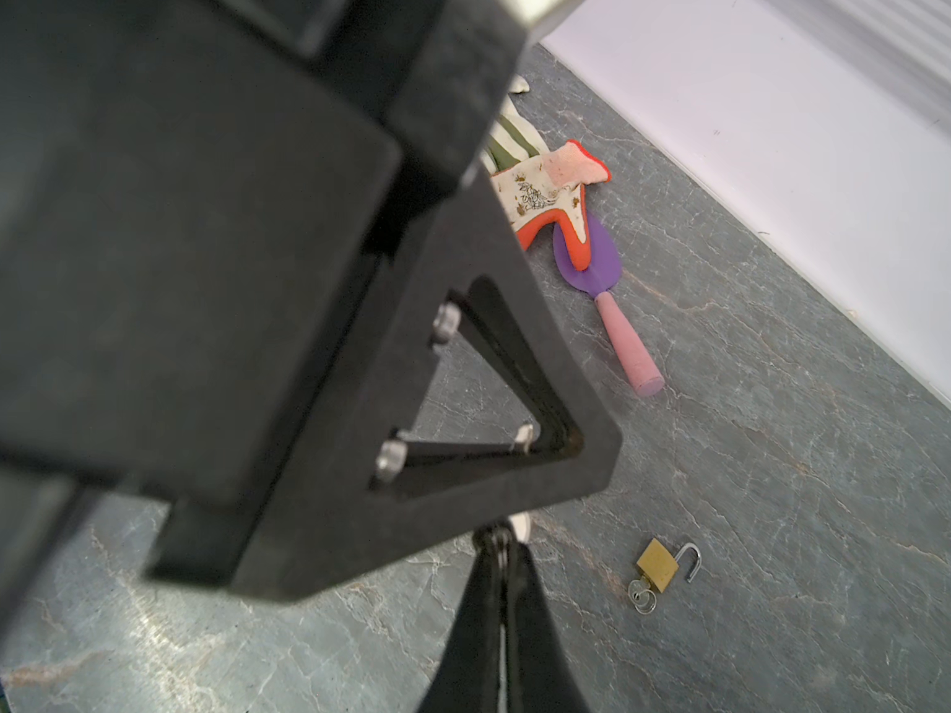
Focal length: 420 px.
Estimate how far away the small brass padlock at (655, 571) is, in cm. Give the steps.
Real span ≈ 6.2 cm
Endpoints: (629, 593), (693, 543)
Apparent span = √((693 − 629)² + (593 − 543)²) = 81 px
Depth = focal length × real span / apparent span = 420 × 6.2 / 81 = 32.1 cm
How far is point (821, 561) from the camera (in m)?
0.341
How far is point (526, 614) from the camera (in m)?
0.071
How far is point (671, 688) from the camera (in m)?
0.279
